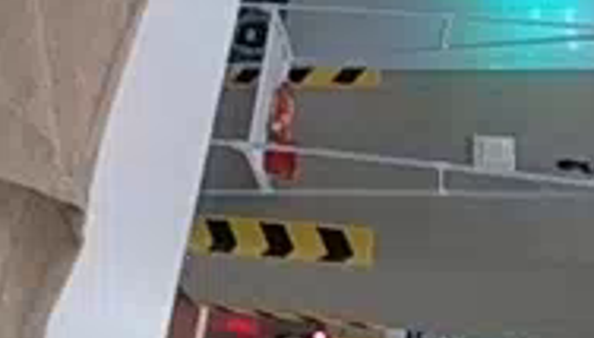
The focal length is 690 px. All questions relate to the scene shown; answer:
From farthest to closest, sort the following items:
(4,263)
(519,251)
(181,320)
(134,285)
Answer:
(181,320)
(519,251)
(134,285)
(4,263)

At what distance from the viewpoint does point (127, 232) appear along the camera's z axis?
0.47 m

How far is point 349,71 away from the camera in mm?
2522

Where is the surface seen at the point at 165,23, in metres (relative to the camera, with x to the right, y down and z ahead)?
(-0.102, -0.112, 0.515)

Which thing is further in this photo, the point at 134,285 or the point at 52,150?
the point at 134,285

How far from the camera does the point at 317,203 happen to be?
2274 mm

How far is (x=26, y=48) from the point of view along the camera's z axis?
0.31 metres

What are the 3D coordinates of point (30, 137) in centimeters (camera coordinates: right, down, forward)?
(-12.7, -1.5, 31.4)

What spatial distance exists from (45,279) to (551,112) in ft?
7.23

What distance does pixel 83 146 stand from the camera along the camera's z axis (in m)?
0.39

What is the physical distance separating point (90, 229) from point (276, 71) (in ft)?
6.24

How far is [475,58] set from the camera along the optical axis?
246.8cm

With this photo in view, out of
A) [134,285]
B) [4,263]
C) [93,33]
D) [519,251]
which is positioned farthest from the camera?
[519,251]

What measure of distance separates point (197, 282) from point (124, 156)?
2315mm

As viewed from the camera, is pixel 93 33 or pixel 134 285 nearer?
pixel 93 33

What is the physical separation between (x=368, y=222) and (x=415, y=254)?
6.68 inches

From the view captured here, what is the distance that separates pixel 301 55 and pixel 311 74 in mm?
91

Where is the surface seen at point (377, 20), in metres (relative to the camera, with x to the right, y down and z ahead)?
(0.291, -0.552, 2.557)

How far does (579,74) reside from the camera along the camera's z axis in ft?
7.81

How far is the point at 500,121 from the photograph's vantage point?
91.90 inches

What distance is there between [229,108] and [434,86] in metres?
0.73

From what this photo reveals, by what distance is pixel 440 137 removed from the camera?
2.34m

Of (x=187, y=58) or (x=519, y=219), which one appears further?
(x=519, y=219)
